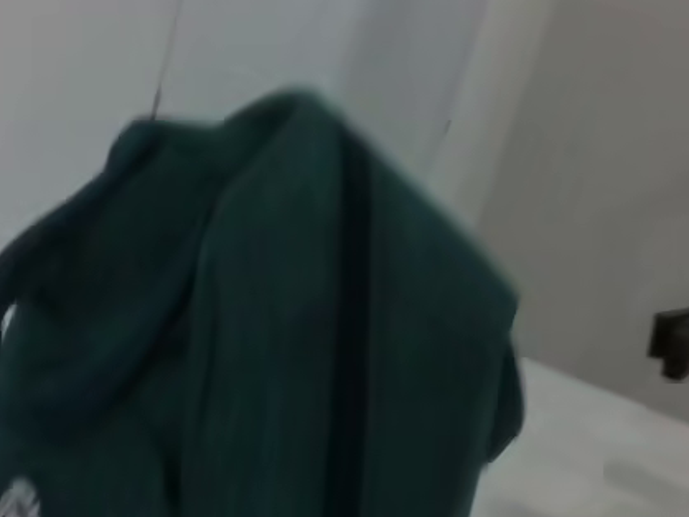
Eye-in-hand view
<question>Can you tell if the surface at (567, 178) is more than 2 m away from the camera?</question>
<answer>No.</answer>
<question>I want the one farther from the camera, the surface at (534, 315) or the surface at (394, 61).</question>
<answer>Probably the surface at (534, 315).</answer>
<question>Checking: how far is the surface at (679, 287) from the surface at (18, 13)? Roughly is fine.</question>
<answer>It's about 1.2 m.</answer>
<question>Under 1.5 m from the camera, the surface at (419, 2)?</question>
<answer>Yes.</answer>
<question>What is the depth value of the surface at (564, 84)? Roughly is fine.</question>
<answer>It's about 1.6 m away.</answer>
